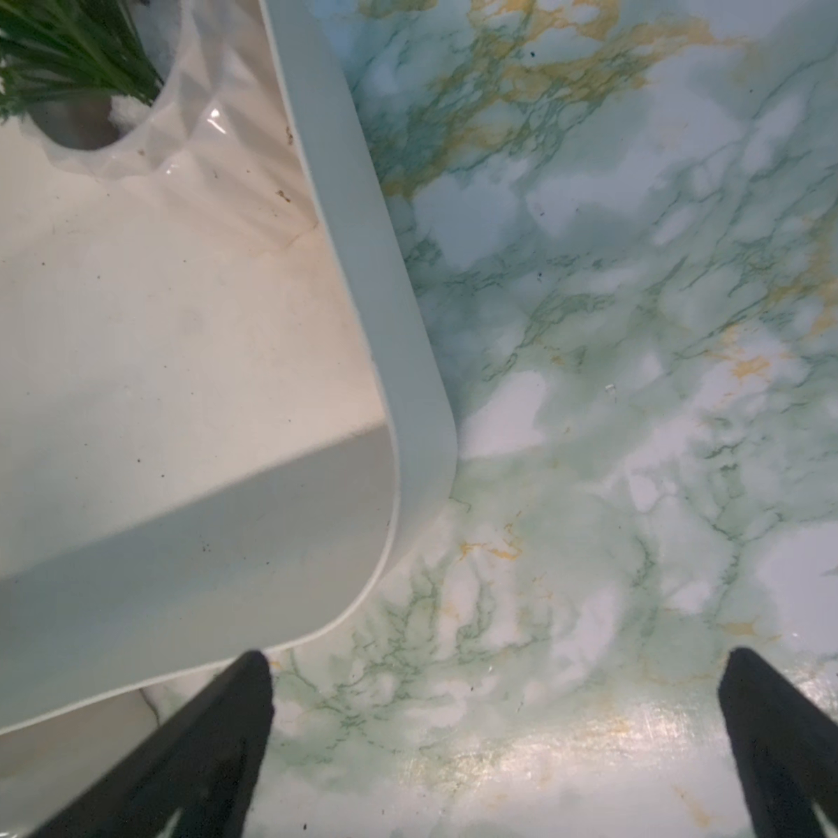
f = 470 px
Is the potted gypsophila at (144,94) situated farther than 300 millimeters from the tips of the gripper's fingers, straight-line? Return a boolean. false
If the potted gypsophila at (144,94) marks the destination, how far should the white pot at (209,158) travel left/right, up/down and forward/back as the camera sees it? left by 17 millimeters; up by 16 millimeters; back by 9 millimeters
